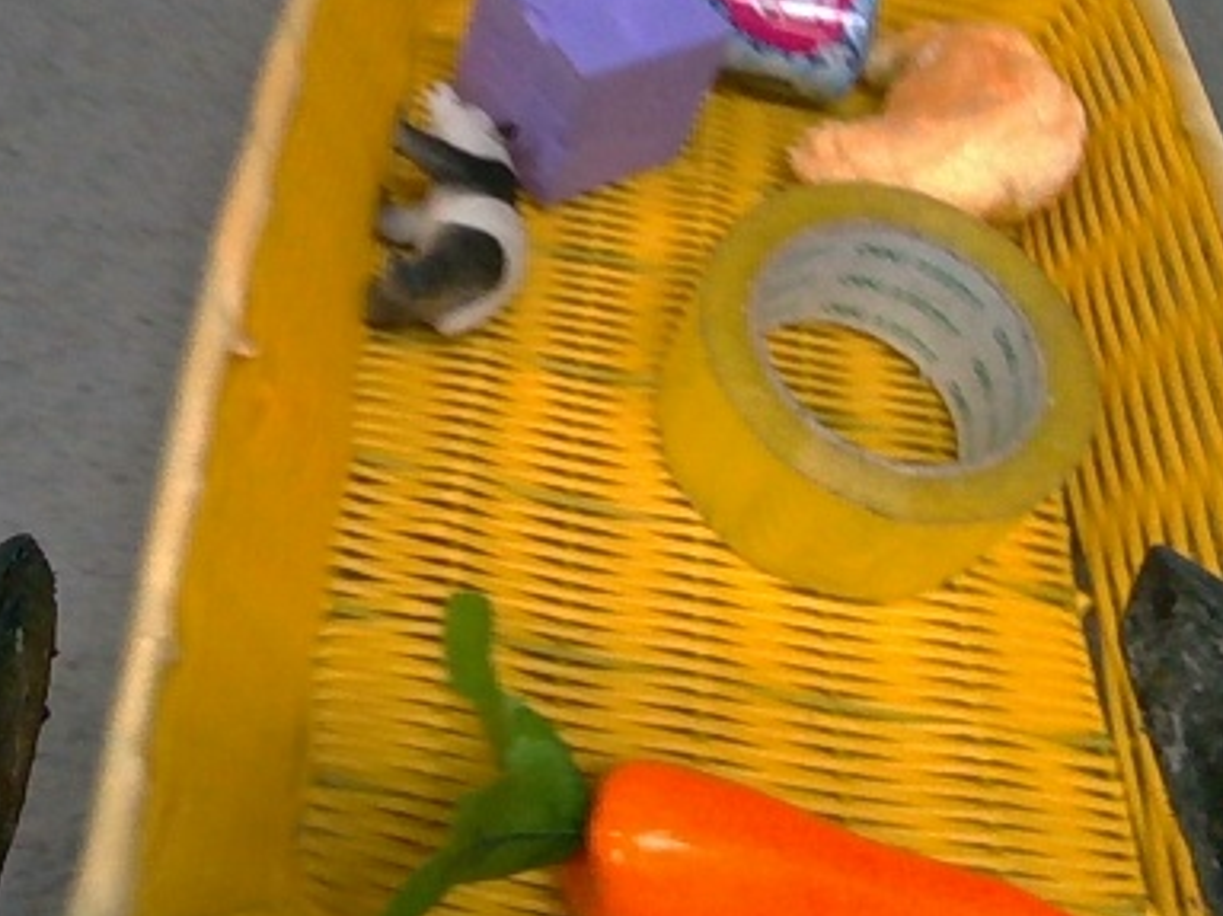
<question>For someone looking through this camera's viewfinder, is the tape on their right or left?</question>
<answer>Right.</answer>
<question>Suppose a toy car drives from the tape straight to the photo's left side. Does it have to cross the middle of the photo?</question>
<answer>Yes.</answer>
